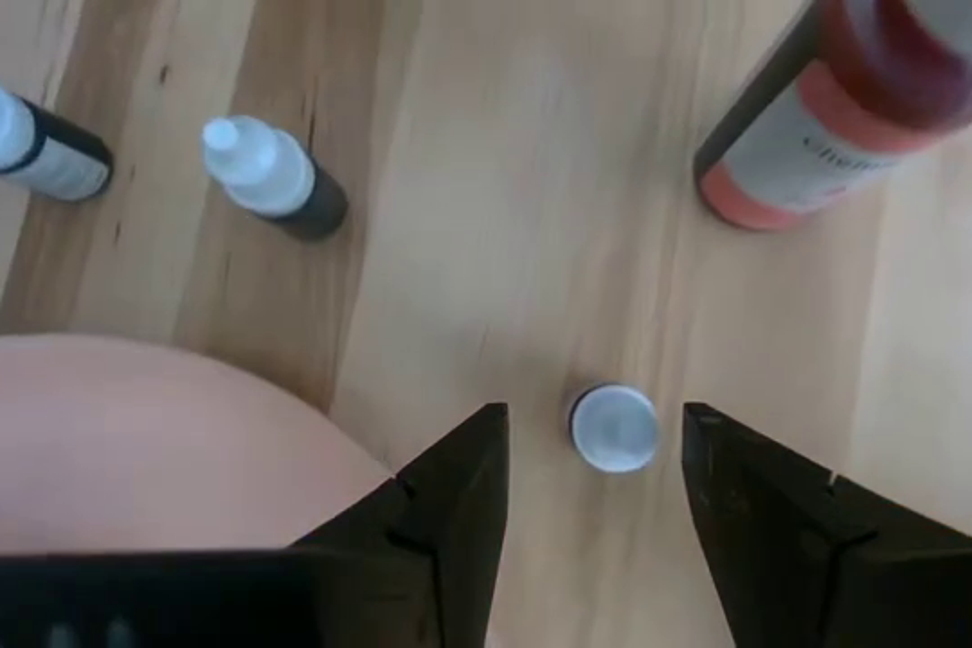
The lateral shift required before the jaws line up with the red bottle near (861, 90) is 4 centimetres right.
